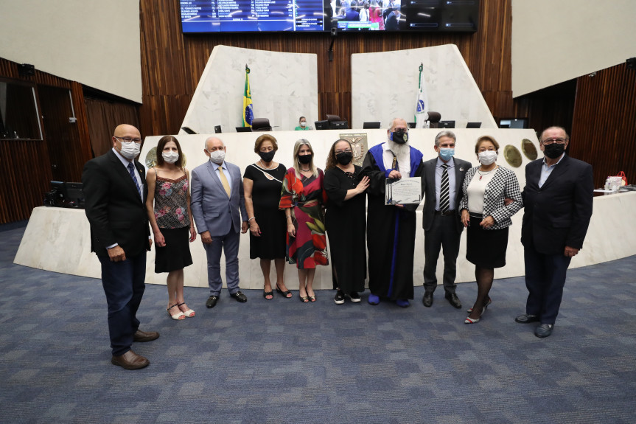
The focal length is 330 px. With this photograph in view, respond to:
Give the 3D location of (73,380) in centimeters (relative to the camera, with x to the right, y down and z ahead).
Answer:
(-155, 106, 208)

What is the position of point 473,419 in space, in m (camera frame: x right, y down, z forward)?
(0.79, 1.06, 1.67)

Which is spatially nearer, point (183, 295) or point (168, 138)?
point (168, 138)

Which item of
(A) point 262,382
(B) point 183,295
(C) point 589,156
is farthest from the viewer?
(C) point 589,156

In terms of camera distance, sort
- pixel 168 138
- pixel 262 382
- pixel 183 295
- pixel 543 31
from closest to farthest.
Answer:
pixel 262 382 < pixel 168 138 < pixel 183 295 < pixel 543 31

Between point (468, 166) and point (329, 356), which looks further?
point (468, 166)

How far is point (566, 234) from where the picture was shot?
2.35 metres

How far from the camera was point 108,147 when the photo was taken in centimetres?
952

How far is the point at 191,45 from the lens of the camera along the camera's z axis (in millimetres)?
10523

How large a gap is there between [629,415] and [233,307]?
2.76 meters

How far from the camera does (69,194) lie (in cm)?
459

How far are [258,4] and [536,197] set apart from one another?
10406mm

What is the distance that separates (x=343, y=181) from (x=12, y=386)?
2.64 meters

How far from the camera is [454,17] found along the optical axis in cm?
1039

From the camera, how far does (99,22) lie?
845 centimetres

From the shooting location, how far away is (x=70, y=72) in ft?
25.2

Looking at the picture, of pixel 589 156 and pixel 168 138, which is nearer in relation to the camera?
pixel 168 138

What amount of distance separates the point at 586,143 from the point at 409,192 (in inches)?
319

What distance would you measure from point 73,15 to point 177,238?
8.10 meters

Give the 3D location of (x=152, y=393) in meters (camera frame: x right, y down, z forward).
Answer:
(-0.98, 1.07, 1.93)

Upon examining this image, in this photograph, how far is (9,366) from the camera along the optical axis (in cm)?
224

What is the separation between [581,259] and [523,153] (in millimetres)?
2326

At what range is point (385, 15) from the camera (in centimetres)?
1026
